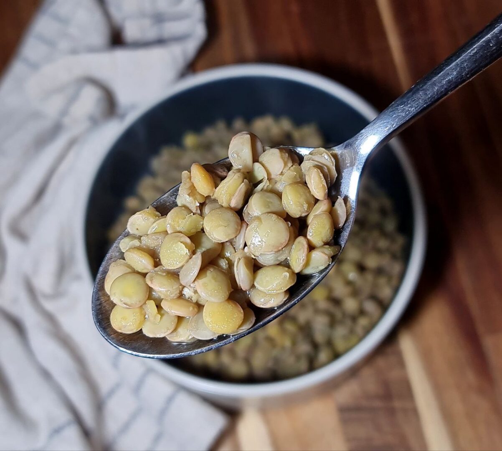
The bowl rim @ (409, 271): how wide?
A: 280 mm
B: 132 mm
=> B
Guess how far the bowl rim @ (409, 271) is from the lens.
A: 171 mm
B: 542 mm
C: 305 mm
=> C
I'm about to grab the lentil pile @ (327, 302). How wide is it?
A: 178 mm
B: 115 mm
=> B
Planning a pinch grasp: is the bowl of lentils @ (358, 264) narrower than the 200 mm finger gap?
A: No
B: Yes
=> B
